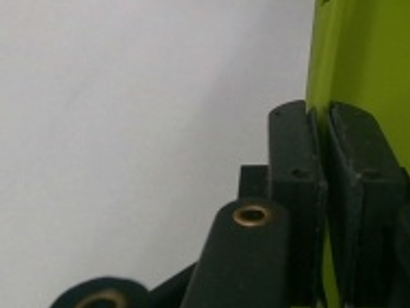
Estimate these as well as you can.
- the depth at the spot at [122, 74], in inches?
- Approximately 11in.
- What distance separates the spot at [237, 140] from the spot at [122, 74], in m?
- About 0.08m.
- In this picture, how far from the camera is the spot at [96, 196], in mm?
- Roughly 238mm.
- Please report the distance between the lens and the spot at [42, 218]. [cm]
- Around 24cm.
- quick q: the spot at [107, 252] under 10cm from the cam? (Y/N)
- N.
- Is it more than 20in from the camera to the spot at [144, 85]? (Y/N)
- N.
